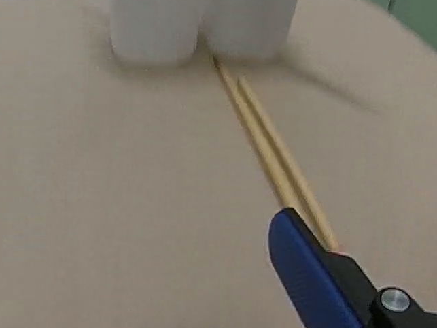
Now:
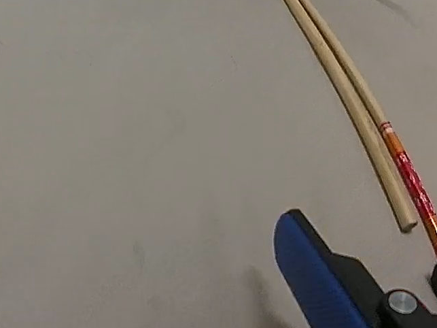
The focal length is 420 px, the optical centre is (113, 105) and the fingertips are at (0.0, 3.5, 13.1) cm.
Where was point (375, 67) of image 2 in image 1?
[326, 184]
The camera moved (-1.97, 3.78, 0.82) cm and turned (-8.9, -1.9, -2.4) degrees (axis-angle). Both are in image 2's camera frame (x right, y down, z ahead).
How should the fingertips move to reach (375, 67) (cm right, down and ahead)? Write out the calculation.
Same point in image 1: (326, 184)
Lens distortion: too large to triangulate
Estimated depth ~ 20.3 cm
Right of the camera ~ 14.8 cm
Down from the camera ~ -2.1 cm
Offset = (right, down, depth) - fingertips = (14.8, -2.1, 20.3) - (0.0, 3.5, 13.1) = (14.8, -5.6, 7.2) cm
Between the fingers? no
